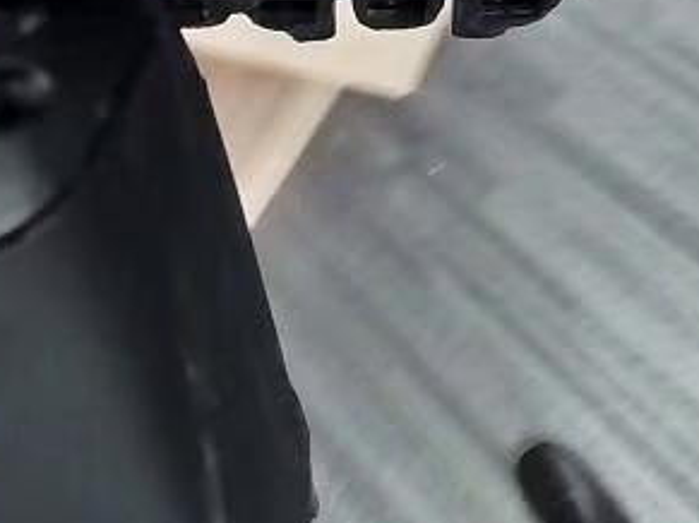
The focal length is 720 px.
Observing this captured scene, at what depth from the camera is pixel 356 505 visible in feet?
2.727

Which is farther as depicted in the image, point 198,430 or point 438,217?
point 438,217

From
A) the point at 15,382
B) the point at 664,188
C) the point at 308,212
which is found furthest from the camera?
the point at 308,212

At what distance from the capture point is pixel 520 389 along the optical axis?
0.729m

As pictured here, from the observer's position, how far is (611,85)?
67.0cm

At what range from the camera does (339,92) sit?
32.40 inches

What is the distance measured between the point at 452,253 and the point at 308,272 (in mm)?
184

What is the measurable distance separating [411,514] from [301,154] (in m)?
0.405

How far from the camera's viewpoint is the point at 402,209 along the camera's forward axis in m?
0.786

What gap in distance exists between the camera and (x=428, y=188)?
76.9 cm

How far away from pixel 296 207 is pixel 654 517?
1.515 ft

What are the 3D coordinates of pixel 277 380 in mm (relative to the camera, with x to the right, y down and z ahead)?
(-7, 12, 74)

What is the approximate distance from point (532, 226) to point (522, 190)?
36 millimetres

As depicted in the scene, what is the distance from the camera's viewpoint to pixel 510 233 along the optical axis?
0.725 m

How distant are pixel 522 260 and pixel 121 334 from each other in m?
0.693

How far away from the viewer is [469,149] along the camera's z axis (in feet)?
2.434

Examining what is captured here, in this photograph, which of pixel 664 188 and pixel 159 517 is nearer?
pixel 159 517

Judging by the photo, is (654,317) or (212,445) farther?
(654,317)

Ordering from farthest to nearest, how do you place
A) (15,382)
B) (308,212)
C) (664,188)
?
(308,212)
(664,188)
(15,382)

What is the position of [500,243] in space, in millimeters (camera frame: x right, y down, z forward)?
(147, -20, 730)

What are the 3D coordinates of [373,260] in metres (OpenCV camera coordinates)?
(0.026, -0.003, 0.808)

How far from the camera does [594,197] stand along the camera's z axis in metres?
0.684

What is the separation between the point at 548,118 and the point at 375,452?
39.2 centimetres
